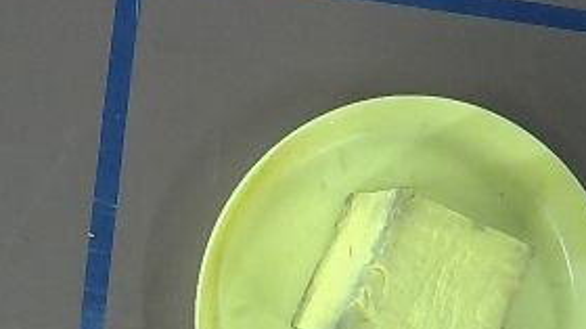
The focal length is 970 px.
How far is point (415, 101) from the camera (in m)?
0.400
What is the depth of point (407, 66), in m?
0.416
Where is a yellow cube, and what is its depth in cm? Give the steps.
Pixel: (411, 286)
Opposite edges: (328, 248), (502, 321)
Apparent size = sqrt((502 - 328)**2 + (321 - 248)**2) = 189 px
True size ~ 7.4 cm
Distance = focal length * true size / apparent size = 970 * 7.4 / 189 = 38.0 cm
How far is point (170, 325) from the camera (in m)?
0.399
